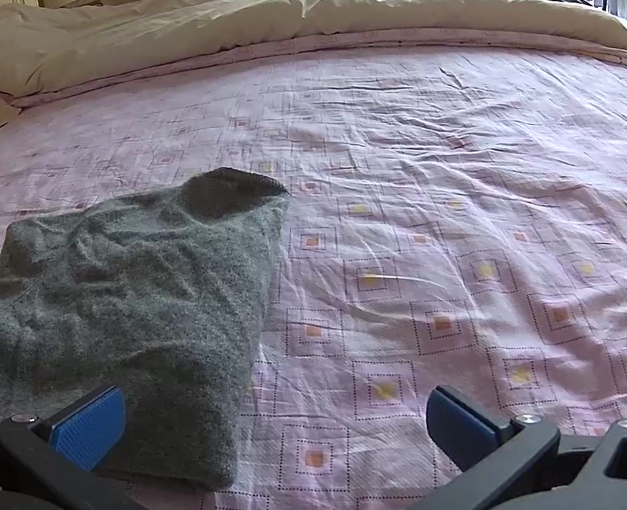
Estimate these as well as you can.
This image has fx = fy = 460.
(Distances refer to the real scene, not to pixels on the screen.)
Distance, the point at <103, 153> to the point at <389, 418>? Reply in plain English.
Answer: The segment joining the point at <103, 153> and the point at <389, 418> has a length of 0.509 m.
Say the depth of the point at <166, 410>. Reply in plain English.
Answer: The distance between the lens and the point at <166, 410> is 0.215 m.
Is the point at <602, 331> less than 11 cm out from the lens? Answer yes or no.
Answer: No.
